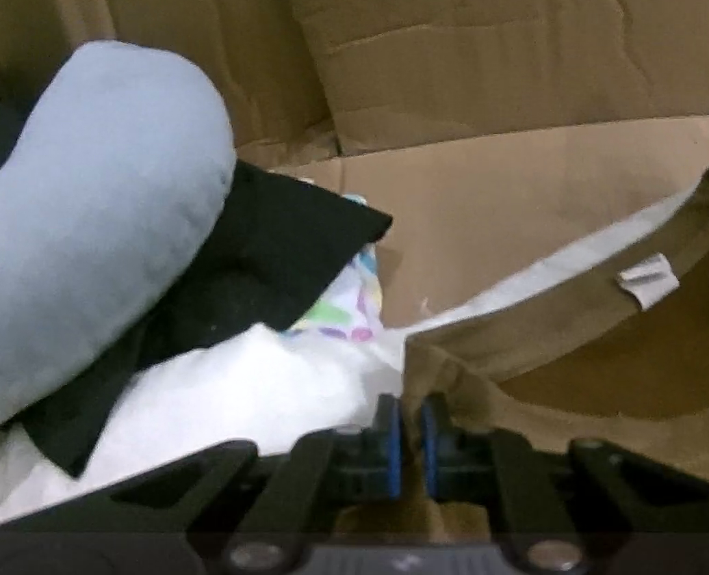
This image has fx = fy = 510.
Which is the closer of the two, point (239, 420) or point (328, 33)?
point (239, 420)
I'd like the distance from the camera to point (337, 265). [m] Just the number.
0.248
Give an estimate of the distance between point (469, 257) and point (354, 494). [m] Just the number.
0.203
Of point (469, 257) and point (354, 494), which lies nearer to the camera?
point (354, 494)
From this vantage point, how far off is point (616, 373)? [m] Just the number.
0.175
